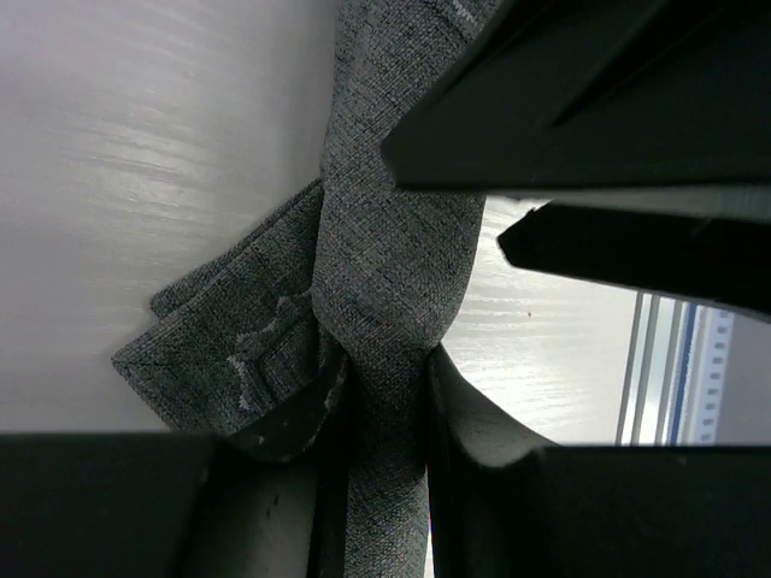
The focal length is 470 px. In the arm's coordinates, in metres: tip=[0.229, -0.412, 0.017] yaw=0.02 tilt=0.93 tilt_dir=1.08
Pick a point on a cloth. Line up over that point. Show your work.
Cloth: at (386, 277)
Where the gripper would land: (368, 343)
Error right in the image ~ -0.013 m (measured parallel to the ground, though from here the point appears right of the landing spot)
Error up in the image ~ 0.024 m
Image right, in the arm's axes = (cos(yaw), sin(yaw)) = (cos(0.02), sin(0.02)) = (1.000, 0.020)
Image up, in the arm's axes = (-sin(yaw), cos(yaw)) = (-0.020, 1.000)
Move = error right * image right + error up * image up = -0.013 * (1.000, 0.020) + 0.024 * (-0.020, 1.000) = (-0.013, 0.024) m
Target = tip + move = (0.229, -0.412) + (-0.013, 0.024) = (0.216, -0.388) m
Distance to move = sqrt((-0.013)**2 + 0.024**2) = 0.027 m
Lined up before moving (within 0.02 m)? 0.027 >= 0.02, so no
